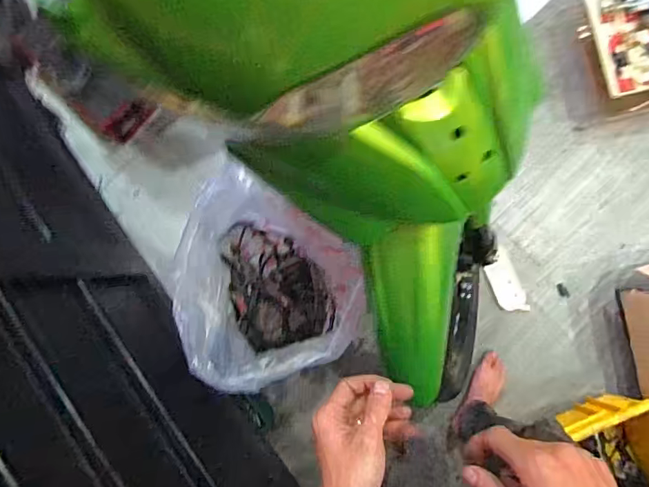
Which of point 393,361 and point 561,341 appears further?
point 561,341

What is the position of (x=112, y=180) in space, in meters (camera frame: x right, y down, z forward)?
(-0.622, -0.185, 1.412)

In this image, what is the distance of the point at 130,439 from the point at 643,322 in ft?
3.45

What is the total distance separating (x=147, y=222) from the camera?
1418 millimetres

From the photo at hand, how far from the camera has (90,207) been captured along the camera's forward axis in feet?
3.67

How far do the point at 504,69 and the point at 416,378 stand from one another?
40.5 cm

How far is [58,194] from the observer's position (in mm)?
1035

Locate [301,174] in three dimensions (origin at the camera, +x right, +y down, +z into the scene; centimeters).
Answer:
(-2.7, -7.8, 54.6)

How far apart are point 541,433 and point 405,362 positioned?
316 millimetres

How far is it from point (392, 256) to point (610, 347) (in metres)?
0.87

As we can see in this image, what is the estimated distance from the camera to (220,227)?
0.85 m

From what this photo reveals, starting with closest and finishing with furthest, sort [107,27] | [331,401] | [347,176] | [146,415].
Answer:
[107,27] → [331,401] → [347,176] → [146,415]

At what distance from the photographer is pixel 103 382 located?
78.1 cm

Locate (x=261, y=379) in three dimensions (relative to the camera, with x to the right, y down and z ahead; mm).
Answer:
(-91, 196, 694)

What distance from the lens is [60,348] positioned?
735 mm

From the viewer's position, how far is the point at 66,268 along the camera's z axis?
878 millimetres

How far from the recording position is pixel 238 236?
4.207 feet

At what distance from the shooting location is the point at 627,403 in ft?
3.41

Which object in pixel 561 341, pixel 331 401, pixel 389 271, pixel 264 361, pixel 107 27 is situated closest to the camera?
pixel 107 27

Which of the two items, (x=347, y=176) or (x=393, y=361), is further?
(x=393, y=361)

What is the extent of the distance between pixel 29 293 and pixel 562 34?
1.31m

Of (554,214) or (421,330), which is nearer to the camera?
(421,330)

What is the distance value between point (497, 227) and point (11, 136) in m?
1.15
